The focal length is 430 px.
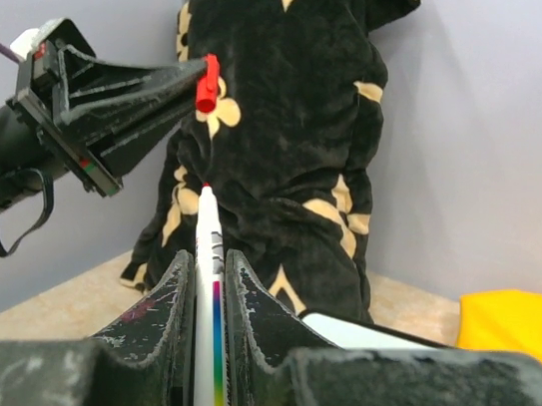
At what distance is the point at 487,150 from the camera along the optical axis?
686 millimetres

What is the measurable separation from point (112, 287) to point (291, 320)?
0.700 metres

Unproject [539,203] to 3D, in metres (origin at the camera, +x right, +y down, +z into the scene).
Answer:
(0.389, 0.000, 0.669)

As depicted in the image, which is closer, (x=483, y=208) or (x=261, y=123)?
(x=261, y=123)

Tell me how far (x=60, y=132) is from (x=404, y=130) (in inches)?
24.43

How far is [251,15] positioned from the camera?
623mm

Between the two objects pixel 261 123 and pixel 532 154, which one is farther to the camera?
pixel 532 154

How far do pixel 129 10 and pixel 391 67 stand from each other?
17.95 inches

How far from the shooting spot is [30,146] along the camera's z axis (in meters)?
0.245

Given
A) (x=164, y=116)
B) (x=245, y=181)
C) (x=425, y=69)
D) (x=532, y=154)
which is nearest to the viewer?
(x=164, y=116)

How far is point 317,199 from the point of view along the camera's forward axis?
0.614 m

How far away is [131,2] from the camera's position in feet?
2.366

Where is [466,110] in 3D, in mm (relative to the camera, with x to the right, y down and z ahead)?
(295, -141, 687)

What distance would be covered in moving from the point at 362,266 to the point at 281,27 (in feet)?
1.204

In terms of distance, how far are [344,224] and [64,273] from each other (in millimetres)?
510

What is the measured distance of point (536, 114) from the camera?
64.2 cm

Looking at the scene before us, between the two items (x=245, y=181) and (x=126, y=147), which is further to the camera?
(x=245, y=181)

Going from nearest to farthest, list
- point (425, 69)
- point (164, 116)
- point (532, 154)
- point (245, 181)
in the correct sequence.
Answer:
point (164, 116)
point (245, 181)
point (532, 154)
point (425, 69)

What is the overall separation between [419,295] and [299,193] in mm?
324

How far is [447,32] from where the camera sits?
2.209 feet

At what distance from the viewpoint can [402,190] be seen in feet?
2.531

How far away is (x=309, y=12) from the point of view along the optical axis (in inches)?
23.93

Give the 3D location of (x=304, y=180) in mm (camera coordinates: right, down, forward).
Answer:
(45, -32, 608)
